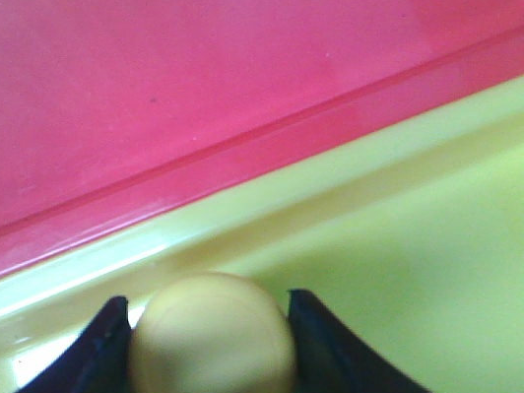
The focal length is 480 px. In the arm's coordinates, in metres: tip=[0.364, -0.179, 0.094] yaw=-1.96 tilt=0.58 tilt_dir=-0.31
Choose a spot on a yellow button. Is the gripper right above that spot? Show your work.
Yellow button: at (212, 359)
Going straight down, the gripper lands at: (218, 332)
Gap right in the image ≈ 0.000 m
Gap up in the image ≈ -0.004 m
Image right, in the arm's axes = (cos(yaw), sin(yaw)) = (cos(-1.96), sin(-1.96)) = (-0.379, -0.925)
Image up, in the arm's axes = (-sin(yaw), cos(yaw)) = (0.925, -0.379)
Move = gap right × image right + gap up × image up = 0.000 × (-0.379, -0.925) + (-0.004) × (0.925, -0.379) = (-0.004, 0.002) m
New position = tip + move = (0.364, -0.179) + (-0.004, 0.002) = (0.360, -0.177) m
Length of the move = √((-0.004)² + 0.002²) = 0.004 m
Lined up (within 0.02 m)? 0.004 < 0.02, so yes
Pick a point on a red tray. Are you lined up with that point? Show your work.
Red tray: at (139, 94)
Going straight down, the gripper lands at: (218, 332)
Gap right in the image ≈ -0.035 m
Gap up in the image ≈ 0.097 m
Image right, in the arm's axes = (cos(yaw), sin(yaw)) = (cos(-1.96), sin(-1.96)) = (-0.379, -0.925)
Image up, in the arm's axes = (-sin(yaw), cos(yaw)) = (0.925, -0.379)
Move = gap right × image right + gap up × image up = -0.035 × (-0.379, -0.925) + 0.097 × (0.925, -0.379) = (0.103, -0.004) m
New position = tip + move = (0.364, -0.179) + (0.103, -0.004) = (0.467, -0.183) m
Length of the move = √(0.103² + (-0.004)²) = 0.103 m
Lined up (within 0.02 m)? 0.103 ≥ 0.02, so no
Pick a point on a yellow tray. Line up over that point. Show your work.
Yellow tray: at (407, 240)
Going straight down, the gripper lands at: (218, 332)
Gap right in the image ≈ 0.072 m
Gap up in the image ≈ 0.031 m
Image right, in the arm's axes = (cos(yaw), sin(yaw)) = (cos(-1.96), sin(-1.96)) = (-0.379, -0.925)
Image up, in the arm's axes = (-sin(yaw), cos(yaw)) = (0.925, -0.379)
Move = gap right × image right + gap up × image up = 0.072 × (-0.379, -0.925) + 0.031 × (0.925, -0.379) = (0.001, -0.078) m
New position = tip + move = (0.364, -0.179) + (0.001, -0.078) = (0.365, -0.257) m
Length of the move = √(0.001² + (-0.078)²) = 0.078 m
Lined up before the move (within 0.02 m)? 0.078 ≥ 0.02, so no
